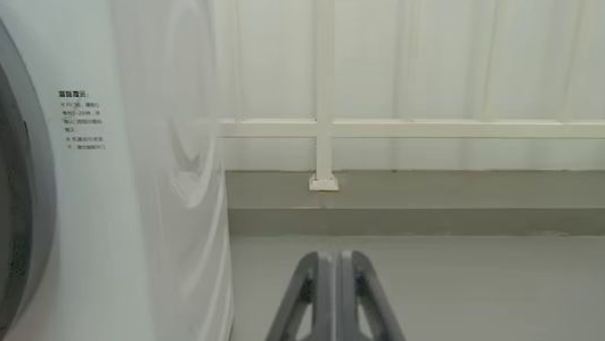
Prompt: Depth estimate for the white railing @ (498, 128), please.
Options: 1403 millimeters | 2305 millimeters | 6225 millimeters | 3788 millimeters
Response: 1403 millimeters

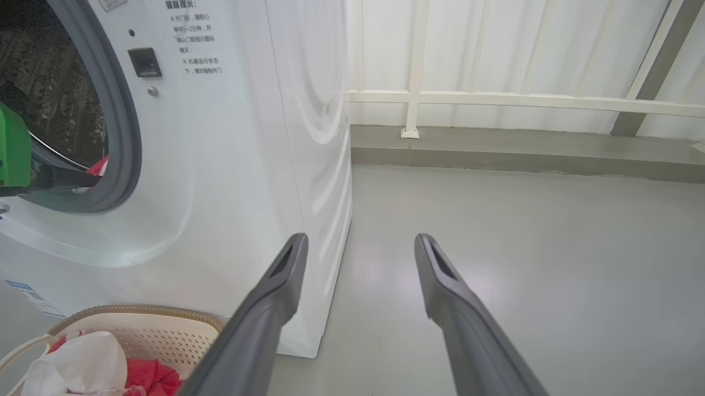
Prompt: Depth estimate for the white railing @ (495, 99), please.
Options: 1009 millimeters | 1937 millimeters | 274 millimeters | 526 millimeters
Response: 1009 millimeters

